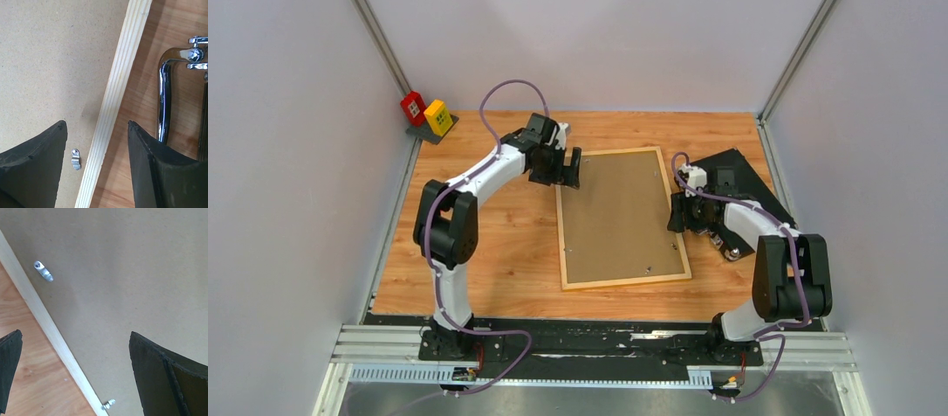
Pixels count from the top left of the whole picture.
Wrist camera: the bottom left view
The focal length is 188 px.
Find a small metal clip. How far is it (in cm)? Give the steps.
Position in the image: (43, 271)
Endpoints: (34, 261), (52, 281)
Span in the image = sqrt((52 - 34)^2 + (281 - 261)^2) = 27 px
Physical span: about 2.7 cm
Depth = focal length * physical span / span in the image = 188 * 2.7 / 27 = 18.8 cm
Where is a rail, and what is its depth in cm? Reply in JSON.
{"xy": [32, 301], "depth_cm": 20.8}
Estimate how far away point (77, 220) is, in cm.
19.3
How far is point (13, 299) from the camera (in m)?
0.202
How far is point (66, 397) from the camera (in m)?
0.269
